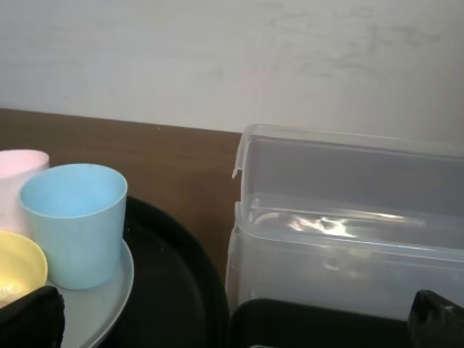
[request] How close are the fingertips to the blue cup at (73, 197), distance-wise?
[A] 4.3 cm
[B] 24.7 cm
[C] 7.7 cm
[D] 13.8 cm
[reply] [B]
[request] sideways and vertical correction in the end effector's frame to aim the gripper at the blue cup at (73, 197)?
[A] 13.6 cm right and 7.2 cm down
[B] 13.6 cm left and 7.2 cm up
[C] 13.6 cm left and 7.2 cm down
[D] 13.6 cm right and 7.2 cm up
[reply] [C]
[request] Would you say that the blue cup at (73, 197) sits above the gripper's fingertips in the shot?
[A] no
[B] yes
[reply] [B]
